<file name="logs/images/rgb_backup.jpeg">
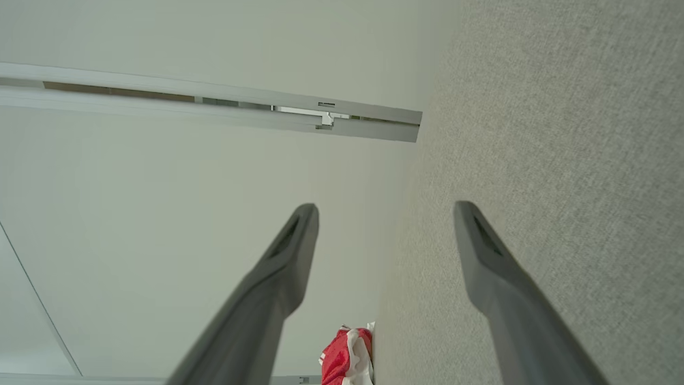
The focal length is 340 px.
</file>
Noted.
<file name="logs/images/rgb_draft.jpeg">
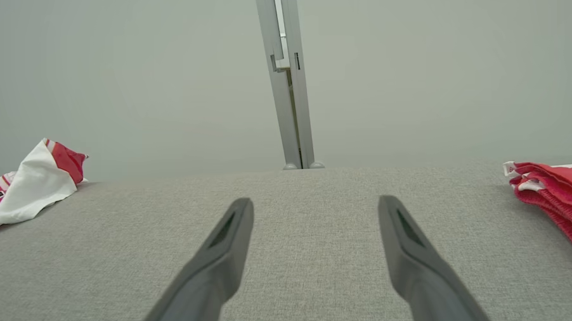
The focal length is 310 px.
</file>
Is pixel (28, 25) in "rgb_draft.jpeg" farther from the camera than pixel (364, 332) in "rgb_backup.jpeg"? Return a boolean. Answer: True
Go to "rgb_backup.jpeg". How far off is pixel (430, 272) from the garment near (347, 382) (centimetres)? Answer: Roughly 35.1 cm
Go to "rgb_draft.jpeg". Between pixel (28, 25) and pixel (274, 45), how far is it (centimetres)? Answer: Roughly 60.3 cm
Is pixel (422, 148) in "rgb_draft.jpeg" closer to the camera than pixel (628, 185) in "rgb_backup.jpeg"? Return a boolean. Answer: False
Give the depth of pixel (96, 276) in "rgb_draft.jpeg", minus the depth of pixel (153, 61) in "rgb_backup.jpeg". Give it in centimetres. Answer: -37.2 cm
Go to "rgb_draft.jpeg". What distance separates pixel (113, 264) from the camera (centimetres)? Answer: Roughly 32.1 cm
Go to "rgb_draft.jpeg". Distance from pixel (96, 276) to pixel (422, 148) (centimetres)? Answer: Roughly 66.7 cm
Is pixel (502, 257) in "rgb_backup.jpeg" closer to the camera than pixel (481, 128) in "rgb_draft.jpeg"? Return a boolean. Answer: True
